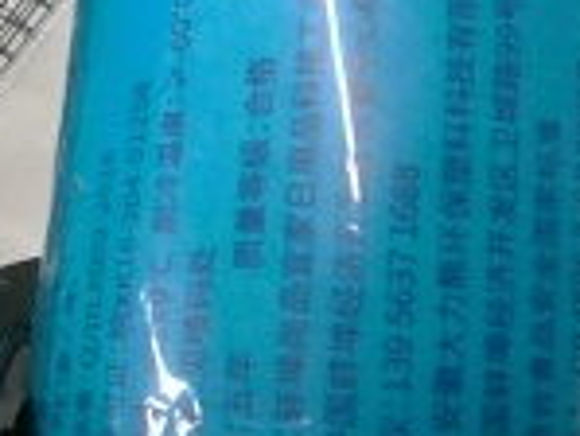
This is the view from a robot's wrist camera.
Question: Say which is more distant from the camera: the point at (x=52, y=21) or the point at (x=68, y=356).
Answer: The point at (x=52, y=21)

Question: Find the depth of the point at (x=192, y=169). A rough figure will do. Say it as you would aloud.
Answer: Sixty-three millimetres

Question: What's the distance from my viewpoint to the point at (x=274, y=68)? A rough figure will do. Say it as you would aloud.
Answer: Sixty-two millimetres

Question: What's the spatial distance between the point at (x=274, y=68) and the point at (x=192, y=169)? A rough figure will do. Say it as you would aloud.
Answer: Nine millimetres

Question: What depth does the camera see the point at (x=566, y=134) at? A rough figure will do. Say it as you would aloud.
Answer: Sixty-three millimetres

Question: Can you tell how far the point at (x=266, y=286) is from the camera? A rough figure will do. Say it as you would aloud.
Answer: Sixty millimetres

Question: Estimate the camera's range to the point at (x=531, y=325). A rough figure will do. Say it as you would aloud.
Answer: Sixty-one millimetres

